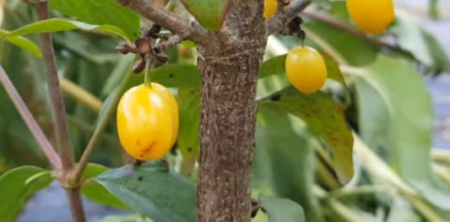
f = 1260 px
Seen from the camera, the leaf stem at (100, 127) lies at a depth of 13 in.
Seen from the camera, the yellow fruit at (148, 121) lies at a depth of 10 in.
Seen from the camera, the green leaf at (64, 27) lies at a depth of 11 in.
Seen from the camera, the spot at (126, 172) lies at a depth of 13 in.
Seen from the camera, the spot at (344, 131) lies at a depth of 13 in.
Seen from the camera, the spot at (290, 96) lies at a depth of 13 in.
